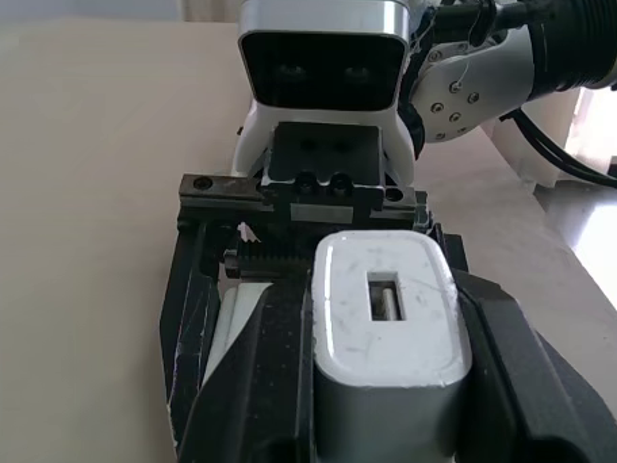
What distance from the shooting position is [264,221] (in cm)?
16.7

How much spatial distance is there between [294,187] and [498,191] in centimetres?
16.8

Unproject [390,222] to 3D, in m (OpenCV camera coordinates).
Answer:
(0.025, -0.003, 0.160)

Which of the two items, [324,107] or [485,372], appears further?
[324,107]

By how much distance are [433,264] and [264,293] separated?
0.03 meters

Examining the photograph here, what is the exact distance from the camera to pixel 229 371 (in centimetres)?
6.7

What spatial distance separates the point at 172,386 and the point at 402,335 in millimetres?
79

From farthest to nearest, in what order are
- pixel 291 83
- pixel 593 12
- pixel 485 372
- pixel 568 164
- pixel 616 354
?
pixel 568 164, pixel 593 12, pixel 616 354, pixel 291 83, pixel 485 372

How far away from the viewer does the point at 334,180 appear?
155mm

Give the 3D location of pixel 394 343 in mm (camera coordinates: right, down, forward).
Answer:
(12, 15, 73)

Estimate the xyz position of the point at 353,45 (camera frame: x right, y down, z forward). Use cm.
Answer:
(1.1, -4.5, 13.0)

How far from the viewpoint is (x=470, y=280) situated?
3.43 inches

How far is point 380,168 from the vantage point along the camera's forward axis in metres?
0.16

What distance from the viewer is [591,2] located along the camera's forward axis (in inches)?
8.98

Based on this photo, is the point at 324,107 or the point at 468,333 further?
the point at 324,107

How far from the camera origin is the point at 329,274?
0.09 meters

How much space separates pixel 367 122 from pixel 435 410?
0.11 m

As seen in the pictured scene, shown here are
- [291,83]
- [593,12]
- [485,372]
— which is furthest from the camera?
[593,12]

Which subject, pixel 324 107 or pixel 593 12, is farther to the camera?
pixel 593 12

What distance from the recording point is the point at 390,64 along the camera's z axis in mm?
136

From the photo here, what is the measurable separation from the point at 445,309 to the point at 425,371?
1.3 cm

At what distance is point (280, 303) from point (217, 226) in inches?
3.57

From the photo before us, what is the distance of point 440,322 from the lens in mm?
76
